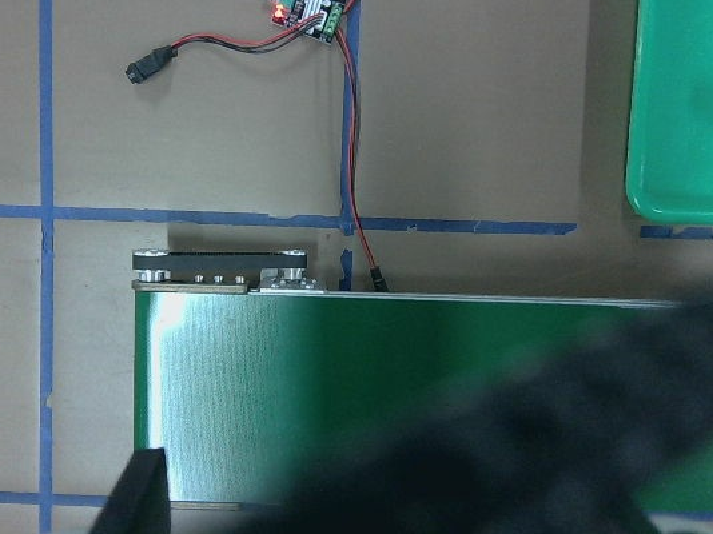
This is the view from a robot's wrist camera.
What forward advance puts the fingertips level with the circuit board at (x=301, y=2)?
About 34.1 centimeters
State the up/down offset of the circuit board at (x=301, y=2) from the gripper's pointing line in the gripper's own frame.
Up 20.1 centimeters
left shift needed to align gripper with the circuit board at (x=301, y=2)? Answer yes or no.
Yes
